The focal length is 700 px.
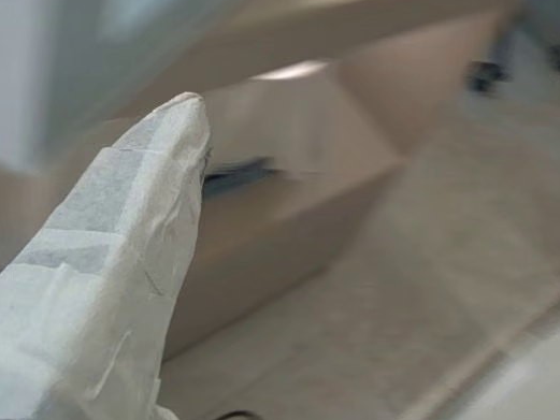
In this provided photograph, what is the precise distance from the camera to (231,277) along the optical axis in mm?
1224

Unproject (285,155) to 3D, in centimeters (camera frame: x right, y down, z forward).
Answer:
(1.1, -8.4, 107.5)

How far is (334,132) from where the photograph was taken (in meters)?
1.277

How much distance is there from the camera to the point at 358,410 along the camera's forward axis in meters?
1.557

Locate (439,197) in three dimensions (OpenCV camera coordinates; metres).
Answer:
(0.445, -0.035, 1.927)

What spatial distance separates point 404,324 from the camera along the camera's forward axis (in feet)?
5.580

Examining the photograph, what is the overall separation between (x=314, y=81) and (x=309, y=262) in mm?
572

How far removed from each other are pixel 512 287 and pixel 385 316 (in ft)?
1.366

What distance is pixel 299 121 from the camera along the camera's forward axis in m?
1.028

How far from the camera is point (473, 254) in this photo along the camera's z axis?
187.3 centimetres

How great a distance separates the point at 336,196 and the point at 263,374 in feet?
1.652

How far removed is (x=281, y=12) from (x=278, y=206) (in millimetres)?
546

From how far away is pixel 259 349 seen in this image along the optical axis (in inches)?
61.27

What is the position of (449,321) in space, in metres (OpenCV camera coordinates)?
(0.427, 0.281, 1.745)

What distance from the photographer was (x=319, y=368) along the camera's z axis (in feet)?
5.178

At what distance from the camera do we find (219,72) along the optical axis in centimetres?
65.4
